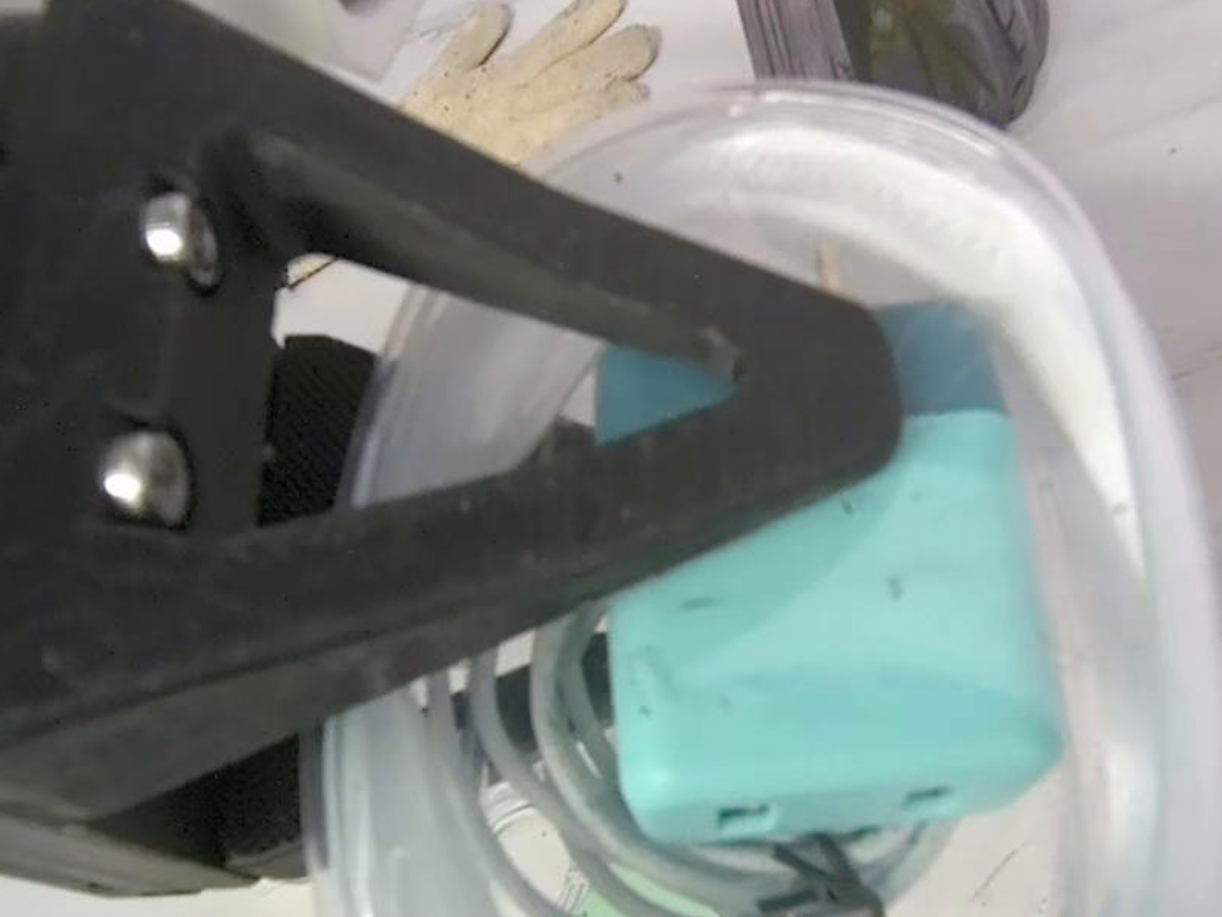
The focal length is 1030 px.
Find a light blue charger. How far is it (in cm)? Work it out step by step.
Location: (832, 665)
Opposite edges: (609, 614), (1030, 544)
Apparent span = sqrt((1030 - 609)^2 + (614 - 544)^2) = 427 px
Physical span: about 4.0 cm
Depth = focal length * physical span / apparent span = 1030 * 4.0 / 427 = 9.6 cm
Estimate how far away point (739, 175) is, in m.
0.116
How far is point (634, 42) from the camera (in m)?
0.496
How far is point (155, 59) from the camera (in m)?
0.089
